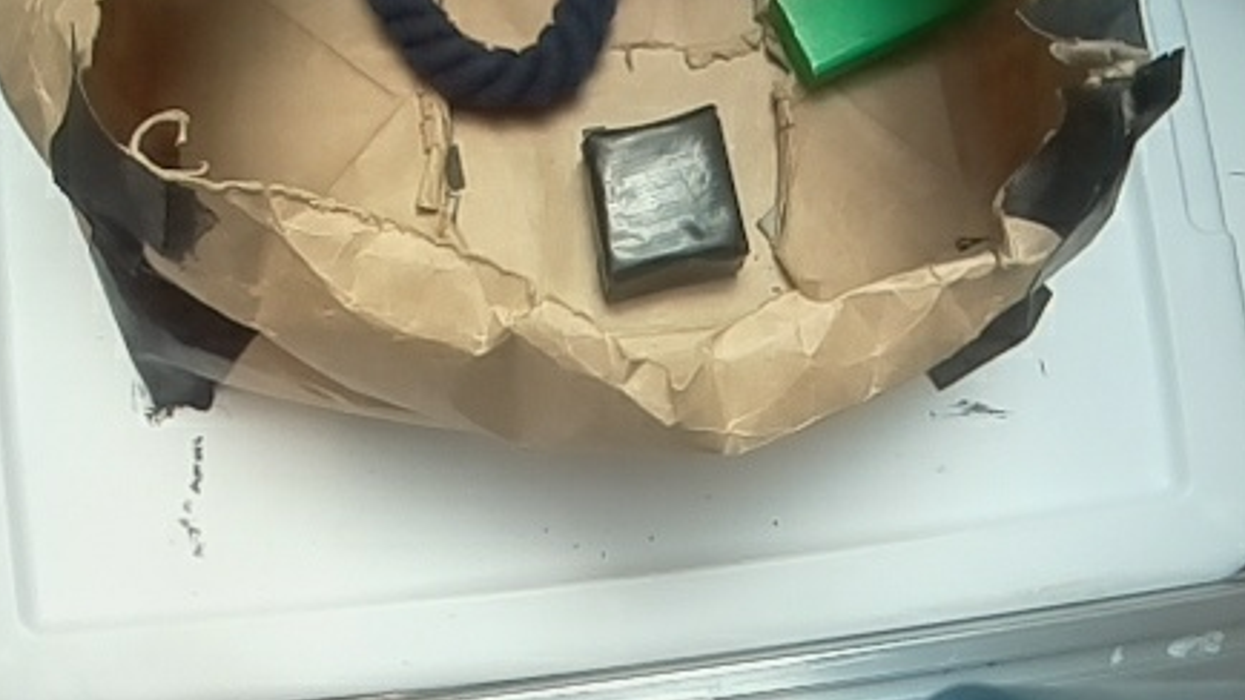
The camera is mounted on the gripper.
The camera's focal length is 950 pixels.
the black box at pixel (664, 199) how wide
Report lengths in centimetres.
4.0
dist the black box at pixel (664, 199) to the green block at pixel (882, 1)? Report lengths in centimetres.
8.9
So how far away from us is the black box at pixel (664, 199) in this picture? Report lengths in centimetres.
26.9
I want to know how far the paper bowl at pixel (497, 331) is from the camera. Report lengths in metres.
0.168
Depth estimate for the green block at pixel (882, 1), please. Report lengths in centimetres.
27.1
